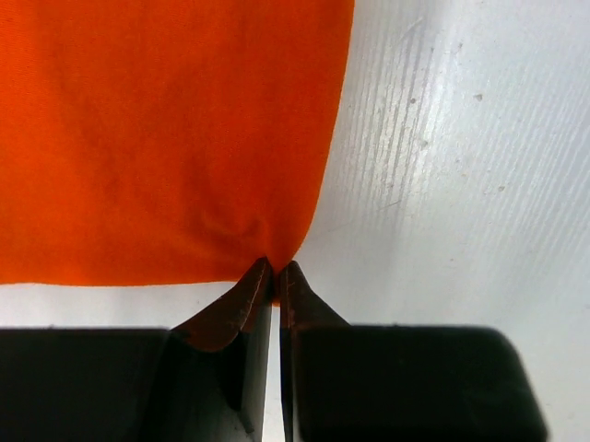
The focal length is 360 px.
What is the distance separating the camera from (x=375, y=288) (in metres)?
0.169

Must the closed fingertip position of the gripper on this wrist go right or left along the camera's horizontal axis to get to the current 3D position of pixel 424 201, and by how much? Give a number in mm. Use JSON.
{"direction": "right", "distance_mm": 62}

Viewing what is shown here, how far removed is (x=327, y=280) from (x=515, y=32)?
120mm

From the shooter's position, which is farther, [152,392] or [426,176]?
[426,176]

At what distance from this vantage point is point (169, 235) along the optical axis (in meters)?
0.154

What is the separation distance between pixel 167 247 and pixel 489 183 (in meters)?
0.140

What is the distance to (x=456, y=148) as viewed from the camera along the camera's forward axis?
0.143 meters

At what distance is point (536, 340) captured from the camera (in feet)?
0.111

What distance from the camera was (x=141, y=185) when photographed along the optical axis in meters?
0.146

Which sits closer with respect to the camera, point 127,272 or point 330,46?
point 330,46

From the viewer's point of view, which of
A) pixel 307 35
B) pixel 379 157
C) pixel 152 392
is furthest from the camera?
pixel 379 157

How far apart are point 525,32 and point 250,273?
12.9 centimetres

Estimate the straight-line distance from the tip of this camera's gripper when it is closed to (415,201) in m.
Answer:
0.064

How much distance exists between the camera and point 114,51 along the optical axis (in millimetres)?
125

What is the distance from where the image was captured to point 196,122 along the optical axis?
0.135 metres

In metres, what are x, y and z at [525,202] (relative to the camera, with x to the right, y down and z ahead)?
(0.099, -0.010, 0.152)

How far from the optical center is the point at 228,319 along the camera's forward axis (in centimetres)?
8.5

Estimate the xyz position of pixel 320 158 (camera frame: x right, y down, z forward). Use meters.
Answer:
(0.012, -0.027, 0.143)

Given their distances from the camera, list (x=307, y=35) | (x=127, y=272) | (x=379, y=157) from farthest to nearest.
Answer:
(x=127, y=272)
(x=379, y=157)
(x=307, y=35)

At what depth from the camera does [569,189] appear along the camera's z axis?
149 mm

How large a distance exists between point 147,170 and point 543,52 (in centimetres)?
15.5

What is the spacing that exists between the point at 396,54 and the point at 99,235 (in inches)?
5.60

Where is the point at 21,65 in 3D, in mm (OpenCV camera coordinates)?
(-98, -58, 129)

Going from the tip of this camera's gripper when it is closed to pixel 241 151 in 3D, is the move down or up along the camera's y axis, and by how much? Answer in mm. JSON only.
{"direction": "up", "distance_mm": 46}

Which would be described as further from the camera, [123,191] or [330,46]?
[123,191]

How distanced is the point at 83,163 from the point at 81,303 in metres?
0.071

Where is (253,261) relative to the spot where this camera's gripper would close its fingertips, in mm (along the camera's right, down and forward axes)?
(-10, -2, 4)
